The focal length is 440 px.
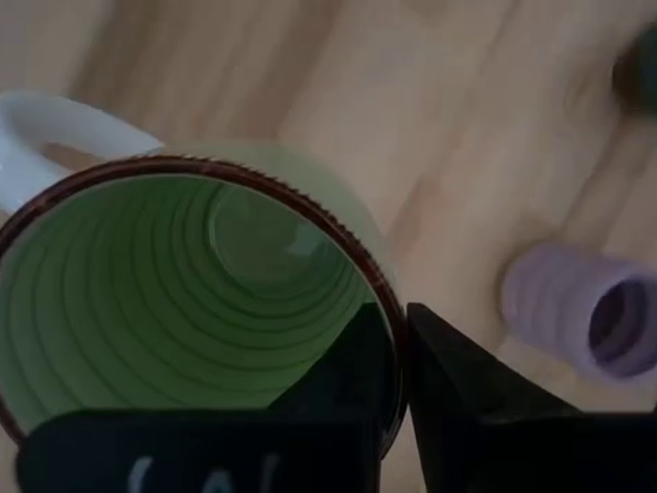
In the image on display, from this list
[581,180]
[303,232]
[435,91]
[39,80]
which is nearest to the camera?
[303,232]

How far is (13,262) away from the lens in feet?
0.316

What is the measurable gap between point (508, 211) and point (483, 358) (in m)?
0.321

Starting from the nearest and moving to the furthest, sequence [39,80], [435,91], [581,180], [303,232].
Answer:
[303,232], [39,80], [435,91], [581,180]

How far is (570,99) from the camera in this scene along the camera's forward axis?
35.7 centimetres

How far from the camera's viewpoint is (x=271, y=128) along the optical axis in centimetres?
32.6

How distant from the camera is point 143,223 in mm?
128

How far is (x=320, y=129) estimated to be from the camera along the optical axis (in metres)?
0.331

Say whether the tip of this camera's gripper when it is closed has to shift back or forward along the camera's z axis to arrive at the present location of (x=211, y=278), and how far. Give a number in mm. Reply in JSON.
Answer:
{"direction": "forward", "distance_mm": 42}

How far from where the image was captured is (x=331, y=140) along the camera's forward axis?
333 millimetres

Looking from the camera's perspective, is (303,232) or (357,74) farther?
(357,74)

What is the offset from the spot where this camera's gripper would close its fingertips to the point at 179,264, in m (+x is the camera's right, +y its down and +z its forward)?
(-0.064, -0.014, 0.035)

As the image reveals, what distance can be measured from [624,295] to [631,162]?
0.134m

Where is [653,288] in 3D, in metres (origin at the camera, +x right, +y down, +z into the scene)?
(0.222, 0.029, 0.286)

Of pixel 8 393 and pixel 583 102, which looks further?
pixel 583 102

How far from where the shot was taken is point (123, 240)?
0.124 metres

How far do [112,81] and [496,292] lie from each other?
333 millimetres

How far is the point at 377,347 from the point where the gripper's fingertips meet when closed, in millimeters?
30

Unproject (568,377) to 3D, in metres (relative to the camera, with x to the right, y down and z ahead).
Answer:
(0.227, 0.123, 0.401)

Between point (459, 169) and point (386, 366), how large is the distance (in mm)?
294

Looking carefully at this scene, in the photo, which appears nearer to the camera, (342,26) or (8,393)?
(8,393)

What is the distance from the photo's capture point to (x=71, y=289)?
0.115 m

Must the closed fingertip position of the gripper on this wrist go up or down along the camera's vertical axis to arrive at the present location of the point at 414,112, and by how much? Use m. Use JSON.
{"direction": "up", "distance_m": 0.123}

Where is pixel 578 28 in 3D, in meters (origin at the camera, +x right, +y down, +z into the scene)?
(0.204, -0.179, 0.348)

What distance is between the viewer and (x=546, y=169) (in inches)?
14.31

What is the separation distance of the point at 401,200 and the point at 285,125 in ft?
0.347

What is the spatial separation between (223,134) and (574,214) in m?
0.299
